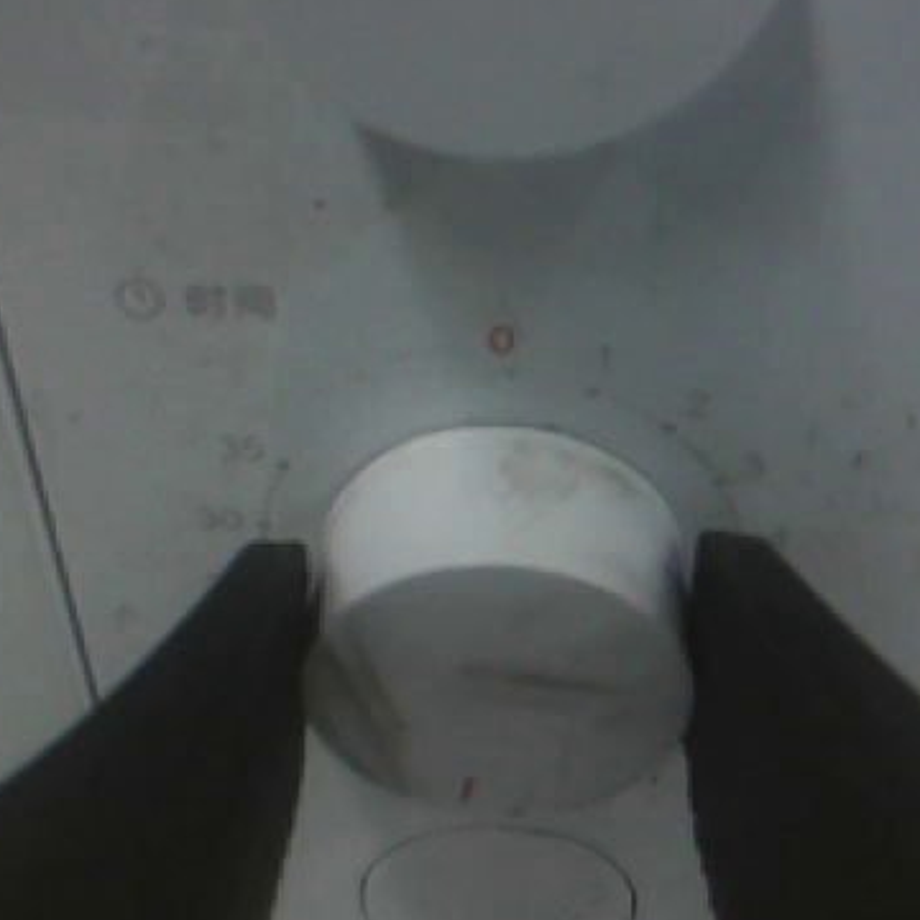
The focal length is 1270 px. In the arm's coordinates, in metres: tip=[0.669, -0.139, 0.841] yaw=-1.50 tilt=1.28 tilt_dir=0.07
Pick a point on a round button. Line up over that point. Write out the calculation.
Round button: at (499, 908)
Spot straight below the gripper: (494, 627)
Error right in the image ≈ 0.004 m
Error up in the image ≈ 0.008 m (as if seen from straight overhead; perspective puts the point's pixel below the landing spot)
Image right, in the arm's axes = (cos(yaw), sin(yaw)) = (cos(-1.50), sin(-1.50)) = (0.071, -0.997)
Image up, in the arm's axes = (-sin(yaw), cos(yaw)) = (0.997, 0.071)
Move = error right × image right + error up × image up = 0.004 × (0.071, -0.997) + 0.008 × (0.997, 0.071) = (0.008, -0.003) m
Target = tip + move = (0.669, -0.139) + (0.008, -0.003) = (0.677, -0.142) m
Distance to move = √(0.008² + (-0.003)²) = 0.009 m
Lined up before moving (within 0.02 m)? 0.009 < 0.02, so yes
